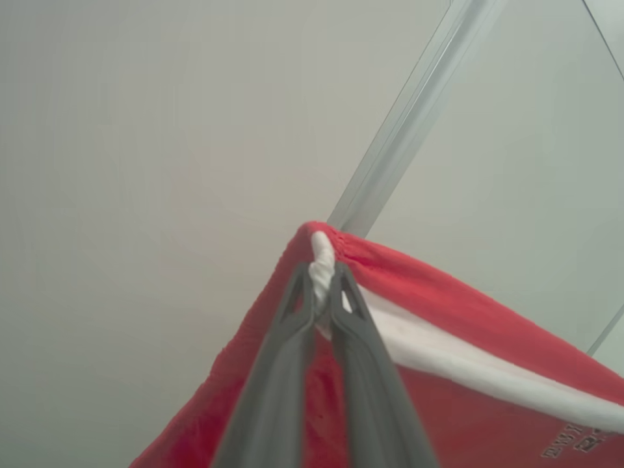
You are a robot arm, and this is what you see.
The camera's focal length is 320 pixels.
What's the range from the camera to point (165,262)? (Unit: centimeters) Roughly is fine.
It's 38 cm away.
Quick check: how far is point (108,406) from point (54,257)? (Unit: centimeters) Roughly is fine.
I get 22 cm.
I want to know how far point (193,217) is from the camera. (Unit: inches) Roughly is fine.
Approximately 15 in.
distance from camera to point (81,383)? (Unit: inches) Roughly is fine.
It's about 15 in away.
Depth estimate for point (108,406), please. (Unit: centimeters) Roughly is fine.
Close to 42 cm.
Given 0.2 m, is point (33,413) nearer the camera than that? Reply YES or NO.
NO
